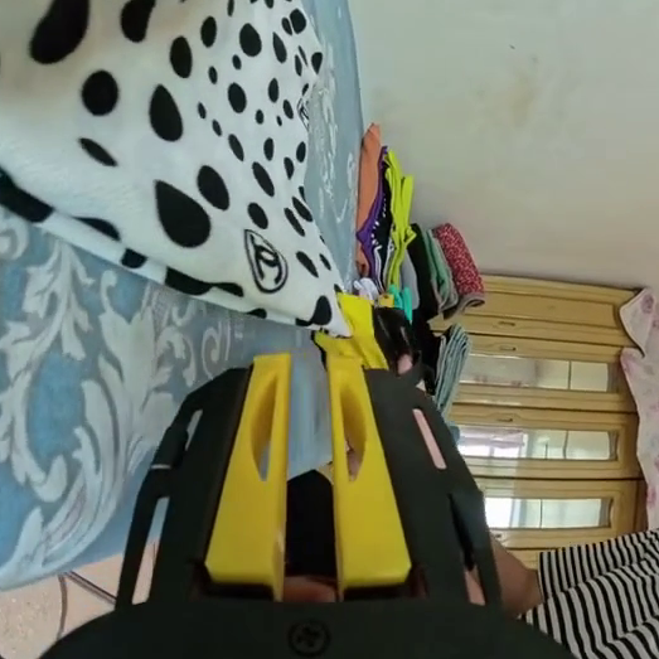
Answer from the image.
(1) Compute the depth difference, the spot at pixel [485, 362] minus the spot at pixel [120, 368]. Measure in feet.
Solution: 6.9 ft.
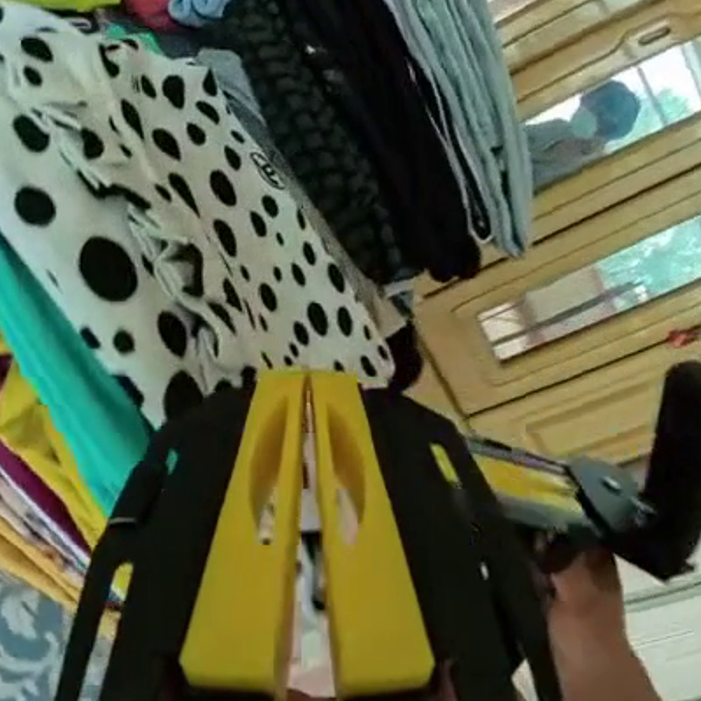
(2) Compute the depth difference, the spot at pixel [619, 367] minus the spot at pixel [654, 162]. Measure in feet.
Solution: 0.9 ft.
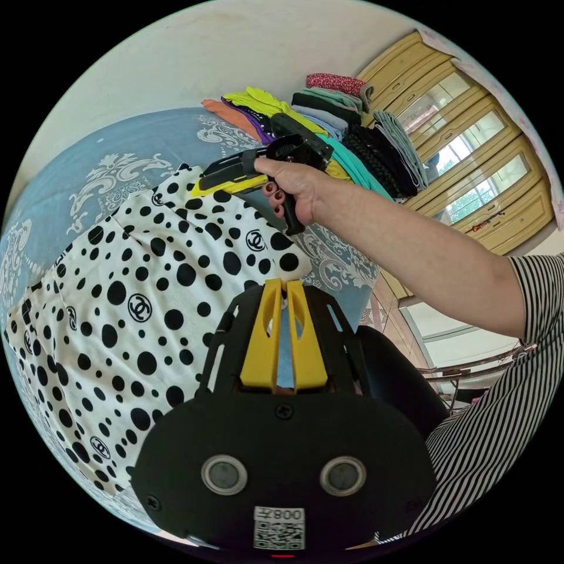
(3) Compute the depth difference, the spot at pixel [181, 332] minus the spot at pixel [303, 399]. Measure in feet.
Solution: 0.6 ft.
